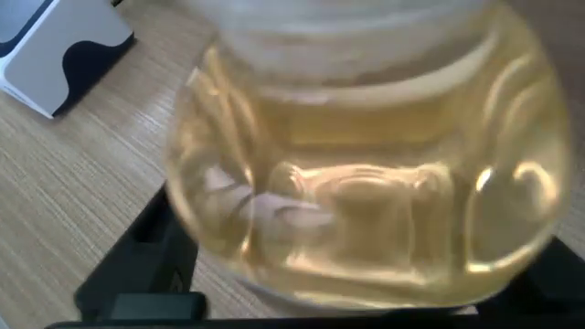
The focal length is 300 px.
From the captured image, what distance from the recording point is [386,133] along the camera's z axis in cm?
18.2

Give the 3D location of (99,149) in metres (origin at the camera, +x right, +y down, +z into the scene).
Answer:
(-0.152, -0.011, 0.230)

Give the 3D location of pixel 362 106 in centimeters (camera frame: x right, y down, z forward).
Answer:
(4.6, -3.8, 19.5)

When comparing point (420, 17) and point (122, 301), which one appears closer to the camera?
point (122, 301)

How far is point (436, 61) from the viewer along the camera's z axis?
0.202m

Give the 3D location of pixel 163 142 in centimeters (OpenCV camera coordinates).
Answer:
(-9.6, -1.6, 22.0)

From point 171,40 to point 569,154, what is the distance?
309mm

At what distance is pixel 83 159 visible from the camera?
22.9 cm

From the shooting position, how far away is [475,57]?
0.646ft

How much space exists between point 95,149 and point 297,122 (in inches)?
6.41

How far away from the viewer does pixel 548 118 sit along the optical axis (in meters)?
0.172

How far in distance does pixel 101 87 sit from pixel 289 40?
0.573 ft

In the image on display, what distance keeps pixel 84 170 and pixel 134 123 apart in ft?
0.166

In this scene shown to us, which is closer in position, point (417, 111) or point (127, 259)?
point (127, 259)

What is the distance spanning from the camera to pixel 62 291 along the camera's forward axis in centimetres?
18.3

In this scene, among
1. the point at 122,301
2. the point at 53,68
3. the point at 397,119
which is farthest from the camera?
the point at 53,68

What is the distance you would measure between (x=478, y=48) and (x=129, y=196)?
10.25 inches

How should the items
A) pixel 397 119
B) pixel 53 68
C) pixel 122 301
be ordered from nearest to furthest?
1. pixel 122 301
2. pixel 397 119
3. pixel 53 68

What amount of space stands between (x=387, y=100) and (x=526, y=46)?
0.334 ft

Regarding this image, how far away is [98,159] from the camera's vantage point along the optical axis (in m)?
0.226

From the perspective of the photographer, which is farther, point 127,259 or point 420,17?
point 420,17

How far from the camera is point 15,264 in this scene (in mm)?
197

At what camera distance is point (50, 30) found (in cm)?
22.0
